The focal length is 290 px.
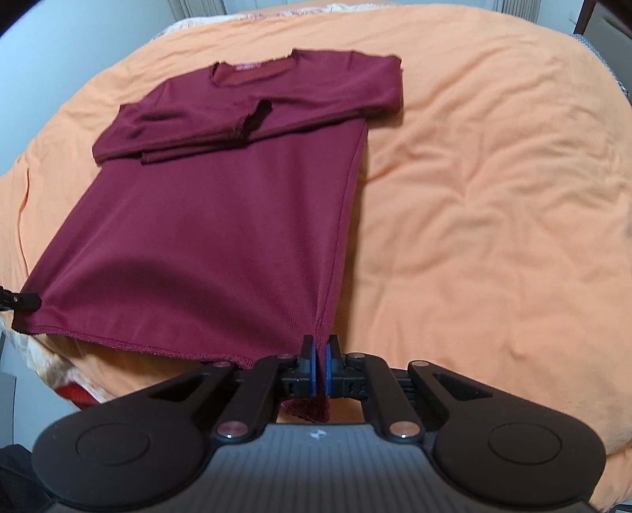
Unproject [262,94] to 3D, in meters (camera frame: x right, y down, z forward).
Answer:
(-0.080, -0.254, 0.343)

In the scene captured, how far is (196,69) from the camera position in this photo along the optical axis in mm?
456

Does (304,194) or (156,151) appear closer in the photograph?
(304,194)

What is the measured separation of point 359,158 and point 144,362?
26.5 cm

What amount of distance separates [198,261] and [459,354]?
0.665 feet

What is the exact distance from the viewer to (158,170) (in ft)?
1.008

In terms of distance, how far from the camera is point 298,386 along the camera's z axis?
0.091 meters

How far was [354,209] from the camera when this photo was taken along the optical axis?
0.864 ft

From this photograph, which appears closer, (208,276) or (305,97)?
(208,276)

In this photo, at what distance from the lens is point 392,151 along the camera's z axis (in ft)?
0.956

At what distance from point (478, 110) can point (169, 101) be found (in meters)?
0.473

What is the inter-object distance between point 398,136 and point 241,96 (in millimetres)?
237

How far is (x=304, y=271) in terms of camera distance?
19.0 centimetres

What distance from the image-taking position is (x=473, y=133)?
28.3 centimetres

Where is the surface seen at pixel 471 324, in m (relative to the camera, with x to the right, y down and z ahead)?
(0.111, 0.034, 0.197)

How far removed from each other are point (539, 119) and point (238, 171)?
0.374 m

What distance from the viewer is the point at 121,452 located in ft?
0.141

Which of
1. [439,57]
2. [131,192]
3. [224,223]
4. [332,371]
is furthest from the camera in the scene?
[439,57]

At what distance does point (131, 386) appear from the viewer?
0.211 metres

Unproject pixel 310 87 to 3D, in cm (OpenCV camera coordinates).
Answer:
(-1.4, -26.2, 34.1)

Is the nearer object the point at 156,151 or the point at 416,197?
the point at 416,197

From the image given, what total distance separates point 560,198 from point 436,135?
0.158 metres

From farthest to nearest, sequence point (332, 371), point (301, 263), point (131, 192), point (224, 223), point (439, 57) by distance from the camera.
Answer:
point (439, 57), point (131, 192), point (224, 223), point (301, 263), point (332, 371)
